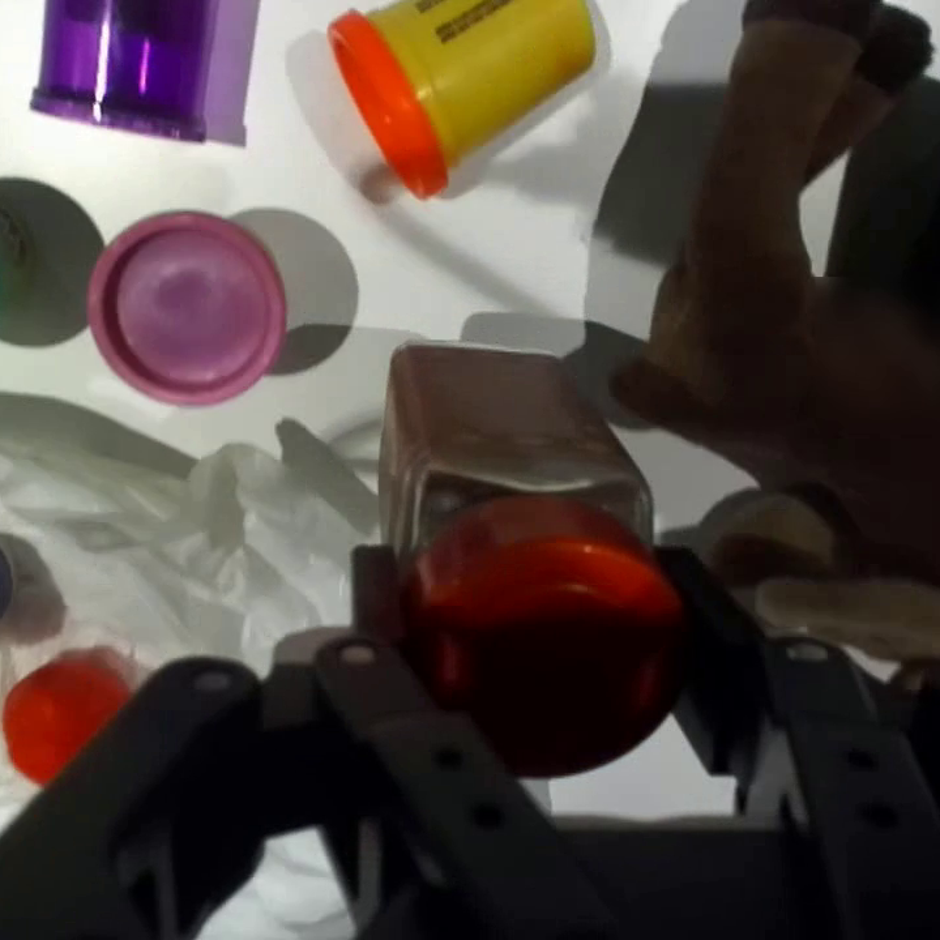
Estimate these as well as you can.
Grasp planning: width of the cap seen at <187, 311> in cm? 5.0 cm
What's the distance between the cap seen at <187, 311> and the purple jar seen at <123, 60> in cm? Approximately 6.4 cm.
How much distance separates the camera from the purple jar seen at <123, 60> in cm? Somewhere near 24.0 cm.
